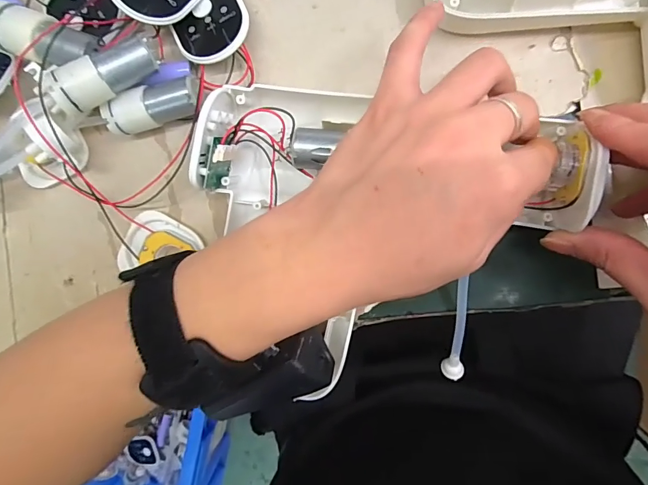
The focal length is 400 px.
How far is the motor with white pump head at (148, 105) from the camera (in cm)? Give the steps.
Edges: (101, 117), (197, 89)
Real span: about 6.4 cm
Span in pixels = sqrt((197 - 101)^2 + (117 - 89)^2) = 100 px
Depth = focal length * real span / span in pixels = 400 * 6.4 / 100 = 25.6 cm
